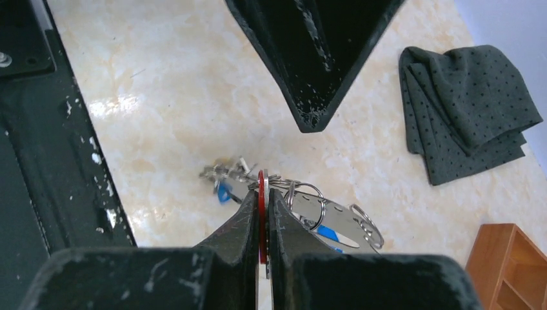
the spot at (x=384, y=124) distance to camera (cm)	43
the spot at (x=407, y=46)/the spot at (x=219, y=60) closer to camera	spot at (x=219, y=60)
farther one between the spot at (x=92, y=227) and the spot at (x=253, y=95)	spot at (x=253, y=95)
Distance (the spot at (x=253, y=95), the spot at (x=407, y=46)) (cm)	32
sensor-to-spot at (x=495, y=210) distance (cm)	47
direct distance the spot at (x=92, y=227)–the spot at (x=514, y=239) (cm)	56
